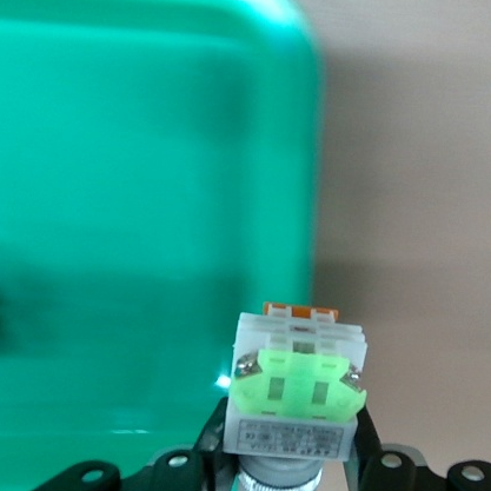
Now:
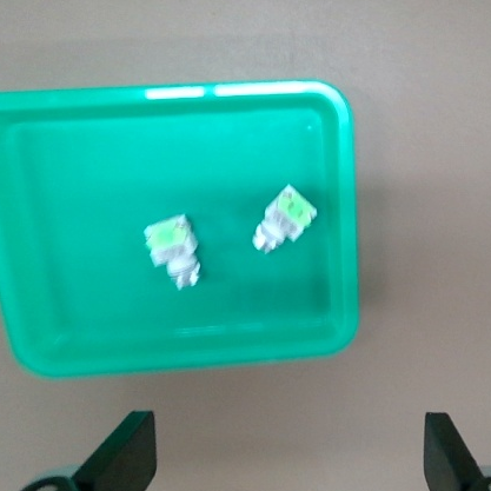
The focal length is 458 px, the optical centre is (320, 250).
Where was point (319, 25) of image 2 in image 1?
out of view
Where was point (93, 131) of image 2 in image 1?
out of view
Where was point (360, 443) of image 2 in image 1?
out of view
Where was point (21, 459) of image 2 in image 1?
out of view
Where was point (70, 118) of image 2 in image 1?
out of view
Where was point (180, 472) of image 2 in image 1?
out of view
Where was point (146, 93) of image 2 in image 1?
out of view
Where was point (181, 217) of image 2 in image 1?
out of view
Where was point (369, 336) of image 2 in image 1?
hidden
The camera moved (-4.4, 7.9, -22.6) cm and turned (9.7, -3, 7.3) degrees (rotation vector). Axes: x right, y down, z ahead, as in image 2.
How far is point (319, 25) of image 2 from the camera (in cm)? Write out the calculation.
Same point in image 1: out of view, so can't triangulate
Depth by eye ≈ 40.5 cm
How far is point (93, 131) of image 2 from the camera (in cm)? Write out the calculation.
Same point in image 1: out of view, so can't triangulate
Depth by eye ≈ 41.0 cm
